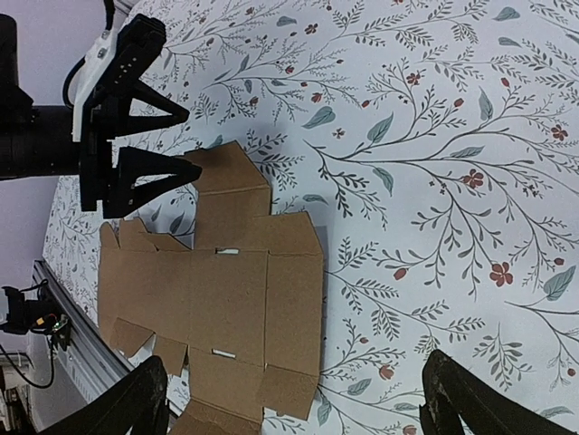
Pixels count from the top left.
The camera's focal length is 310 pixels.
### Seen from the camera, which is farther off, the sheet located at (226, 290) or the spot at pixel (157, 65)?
The spot at pixel (157, 65)

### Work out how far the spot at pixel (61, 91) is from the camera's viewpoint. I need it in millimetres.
About 583 millimetres

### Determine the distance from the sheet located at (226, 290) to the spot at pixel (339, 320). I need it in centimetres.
About 11.9 centimetres

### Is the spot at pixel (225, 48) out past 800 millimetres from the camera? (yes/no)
No

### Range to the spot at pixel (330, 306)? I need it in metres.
About 0.247 metres

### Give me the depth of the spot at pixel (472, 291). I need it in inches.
About 7.7 inches

